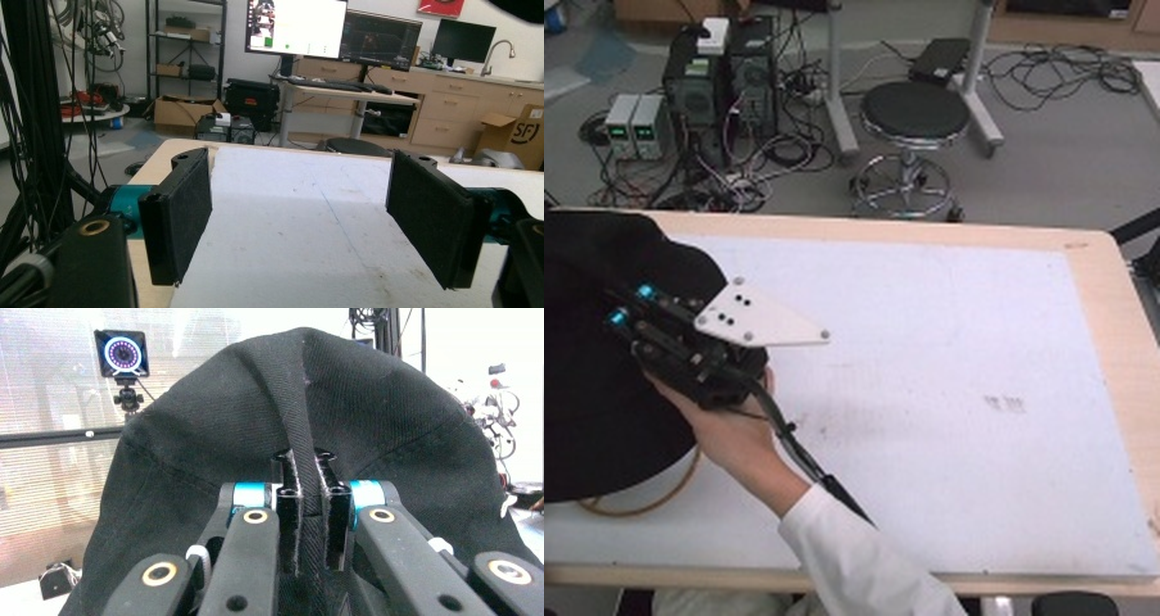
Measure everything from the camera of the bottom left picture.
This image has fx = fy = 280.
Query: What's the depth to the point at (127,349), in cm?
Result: 78.1 cm.
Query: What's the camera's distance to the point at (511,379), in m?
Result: 2.734 m.
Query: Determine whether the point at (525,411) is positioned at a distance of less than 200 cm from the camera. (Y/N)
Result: N.
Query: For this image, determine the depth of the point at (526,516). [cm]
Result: 223.2 cm.
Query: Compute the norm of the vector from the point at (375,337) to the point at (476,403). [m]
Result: 2.107 m.
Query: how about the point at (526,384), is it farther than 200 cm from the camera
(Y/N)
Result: Y.
